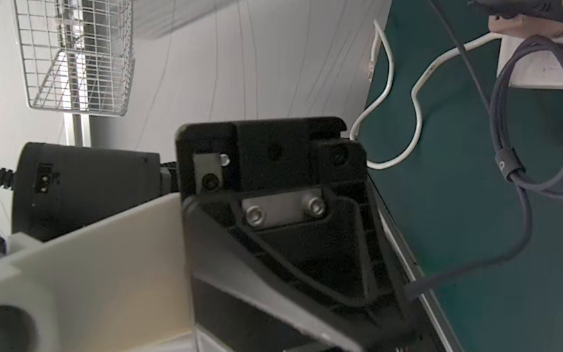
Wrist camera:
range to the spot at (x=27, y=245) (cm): 14
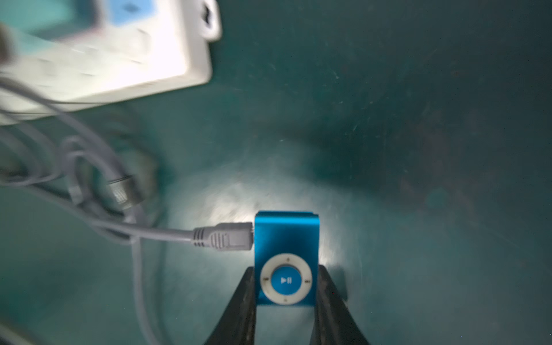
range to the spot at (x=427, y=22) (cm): 11
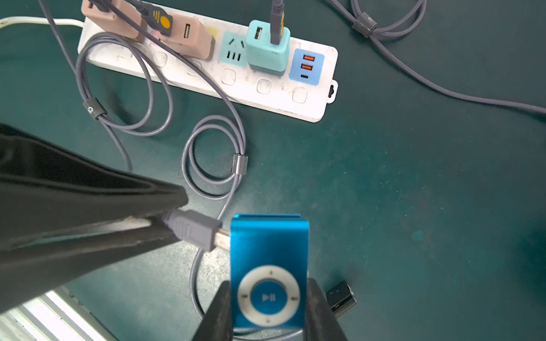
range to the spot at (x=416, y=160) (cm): 29
